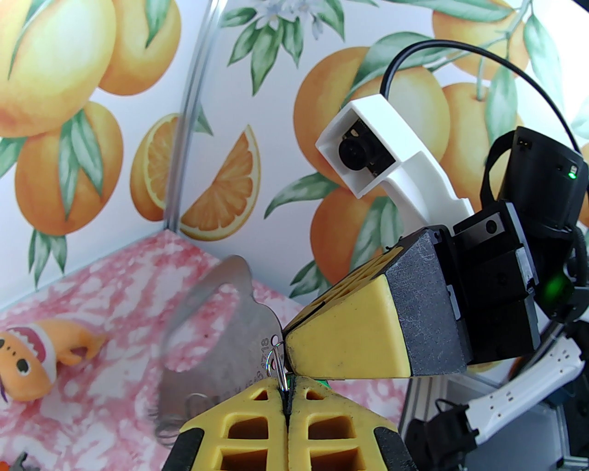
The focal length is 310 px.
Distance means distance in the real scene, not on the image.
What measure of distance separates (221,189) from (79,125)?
382 millimetres

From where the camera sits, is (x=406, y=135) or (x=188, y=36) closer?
(x=406, y=135)

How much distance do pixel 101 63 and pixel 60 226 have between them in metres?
0.329

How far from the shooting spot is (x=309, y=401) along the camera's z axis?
2.89 inches

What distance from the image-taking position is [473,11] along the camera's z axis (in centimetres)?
37.2

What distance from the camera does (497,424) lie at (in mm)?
272

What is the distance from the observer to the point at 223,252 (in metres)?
0.797

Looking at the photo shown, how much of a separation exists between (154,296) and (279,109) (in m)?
0.460

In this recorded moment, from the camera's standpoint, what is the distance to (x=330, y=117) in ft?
1.894

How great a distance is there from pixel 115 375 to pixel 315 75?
651 millimetres

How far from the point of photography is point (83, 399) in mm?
328

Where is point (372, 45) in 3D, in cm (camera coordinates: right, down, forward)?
(16.1, -36.4, 48.9)

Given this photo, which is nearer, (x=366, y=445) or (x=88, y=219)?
(x=366, y=445)

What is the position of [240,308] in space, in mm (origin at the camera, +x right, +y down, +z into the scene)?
(-96, 147, 623)

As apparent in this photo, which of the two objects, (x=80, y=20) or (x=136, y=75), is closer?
(x=80, y=20)

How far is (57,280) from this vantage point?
20.00 inches

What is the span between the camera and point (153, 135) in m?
0.639
